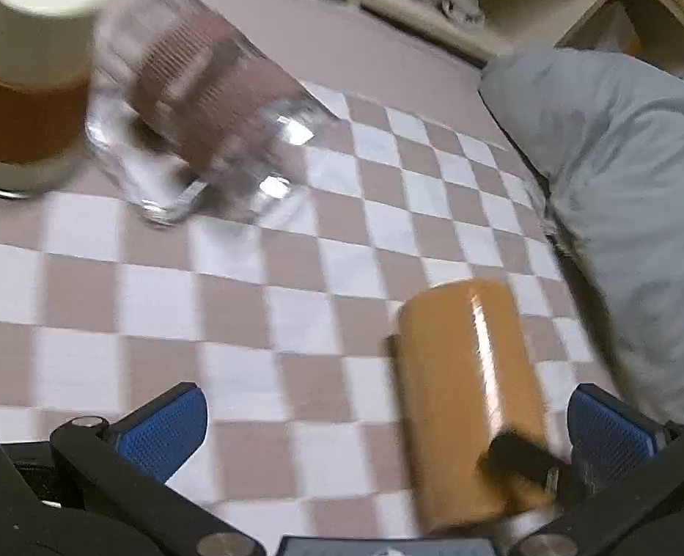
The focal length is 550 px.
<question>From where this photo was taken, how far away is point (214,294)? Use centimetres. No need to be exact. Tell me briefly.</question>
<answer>The estimated depth of point (214,294) from the camera is 28 cm.</answer>
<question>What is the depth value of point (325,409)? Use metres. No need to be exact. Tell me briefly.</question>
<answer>The camera sees point (325,409) at a depth of 0.27 m.</answer>
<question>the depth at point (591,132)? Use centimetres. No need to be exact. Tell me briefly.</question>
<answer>The z-distance from the camera to point (591,132) is 62 cm.</answer>
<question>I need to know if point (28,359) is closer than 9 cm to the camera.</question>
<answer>No.</answer>
